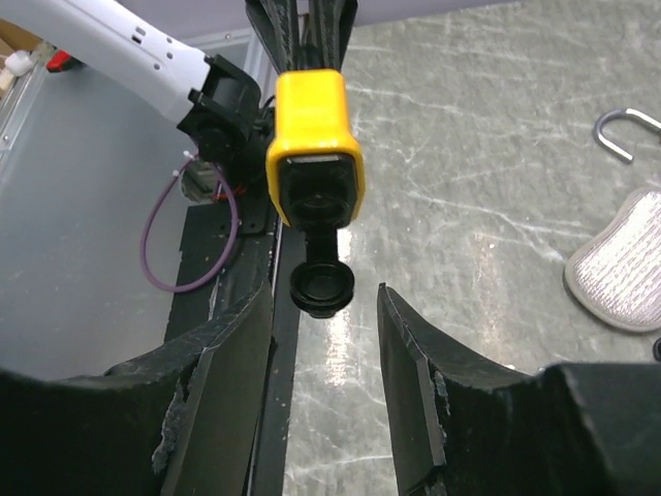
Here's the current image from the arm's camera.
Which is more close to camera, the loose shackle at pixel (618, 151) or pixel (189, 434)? Pixel (189, 434).
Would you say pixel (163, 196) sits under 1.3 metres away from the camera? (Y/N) Y.
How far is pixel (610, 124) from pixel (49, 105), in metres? 0.87 metres.
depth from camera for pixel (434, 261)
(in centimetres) 43 centimetres.
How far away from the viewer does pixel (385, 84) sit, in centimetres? 56 centimetres.
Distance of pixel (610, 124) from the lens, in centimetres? 45 centimetres.
